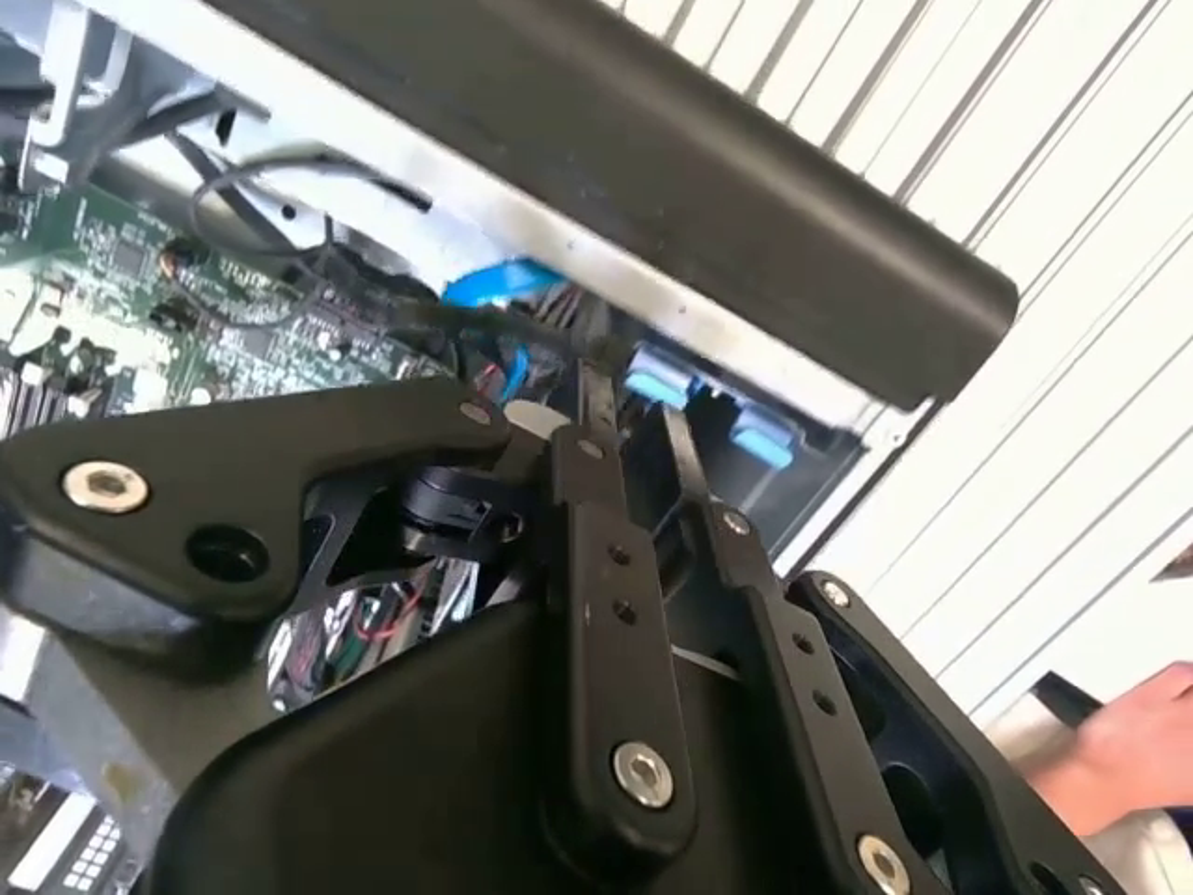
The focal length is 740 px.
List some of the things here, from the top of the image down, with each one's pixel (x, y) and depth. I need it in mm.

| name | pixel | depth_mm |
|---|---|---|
| black cable | [164, 122] | 191 |
| black cable | [207, 170] | 295 |
| black cable | [232, 178] | 216 |
| green circuit board | [86, 263] | 306 |
| blue cable | [507, 280] | 168 |
| blue plastic clip | [649, 375] | 180 |
| blue plastic clip | [774, 442] | 186 |

